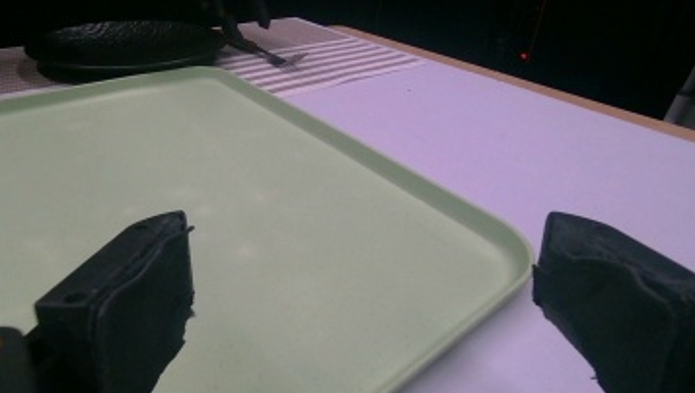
What distance is point column 606, row 172 from the camera at? No need to be exact.
0.33 m.

Can you measure point column 219, row 34 to point column 78, row 74? No need to be exact.
0.17 m.

Please determine whether point column 219, row 34 is closer to the camera than point column 472, row 189. (yes/no)
No.

Compute the depth of point column 78, row 74 in camera coordinates. No need to be exact.
0.43 m.

